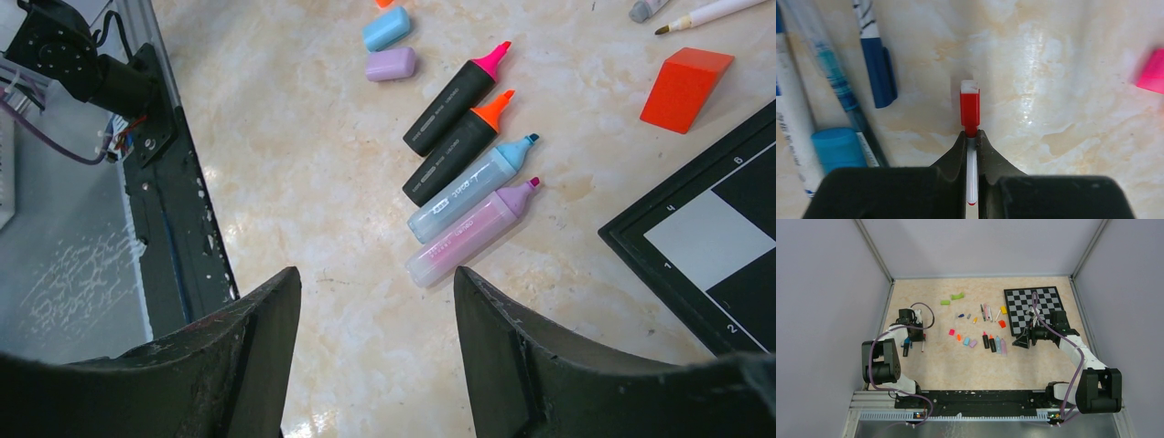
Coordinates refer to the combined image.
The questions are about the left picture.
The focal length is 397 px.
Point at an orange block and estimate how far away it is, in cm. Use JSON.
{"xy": [684, 89], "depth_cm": 20.7}
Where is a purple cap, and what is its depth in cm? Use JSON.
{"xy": [391, 64], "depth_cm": 31.1}
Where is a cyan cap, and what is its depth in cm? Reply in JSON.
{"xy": [384, 27], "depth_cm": 32.3}
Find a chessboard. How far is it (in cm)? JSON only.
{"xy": [709, 240], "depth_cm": 18.6}
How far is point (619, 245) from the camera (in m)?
0.203
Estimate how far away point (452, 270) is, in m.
0.267
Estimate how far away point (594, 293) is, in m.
0.223
